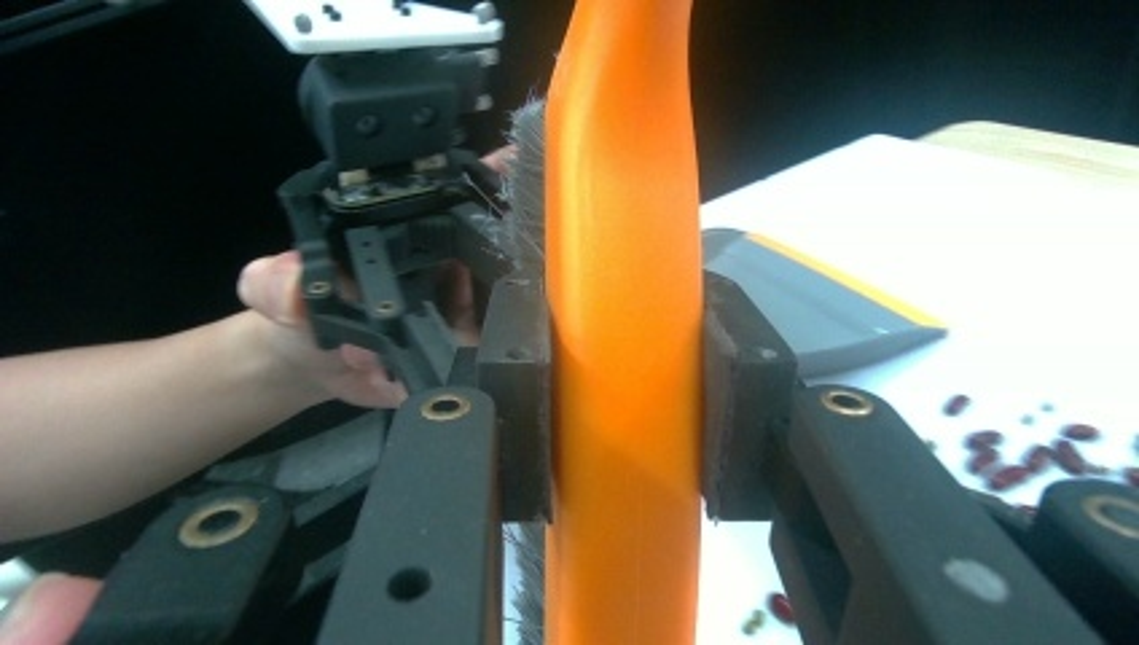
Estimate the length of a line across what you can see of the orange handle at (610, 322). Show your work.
Real size ≈ 2.1 cm
Endpoints: (552, 322), (699, 322)
Size in the image = 699 - 552 = 147 px
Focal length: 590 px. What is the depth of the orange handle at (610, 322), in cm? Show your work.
Depth = focal length × real size / size in the image = 590 × 2.1 / 147 = 8.4 cm
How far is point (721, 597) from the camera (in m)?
0.23
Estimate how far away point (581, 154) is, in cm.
8.0
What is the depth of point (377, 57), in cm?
20.2
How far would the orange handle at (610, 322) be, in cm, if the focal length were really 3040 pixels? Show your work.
Depth = focal length × real size / size in the image = 3040 × 2.1 / 147 = 43.4 cm
